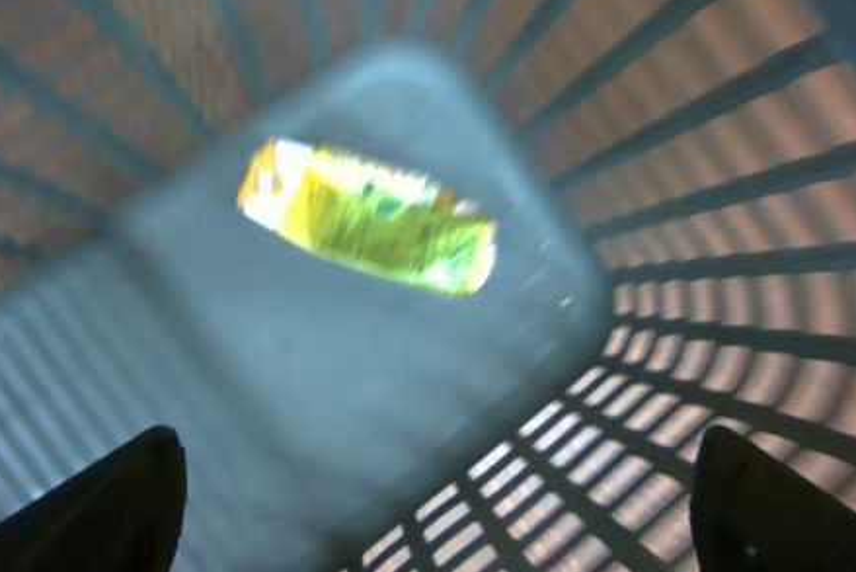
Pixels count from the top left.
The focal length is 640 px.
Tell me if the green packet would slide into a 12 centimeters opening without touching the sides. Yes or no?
yes
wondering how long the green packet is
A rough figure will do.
15 centimeters or so.
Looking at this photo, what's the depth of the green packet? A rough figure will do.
I'd estimate 38 centimeters.
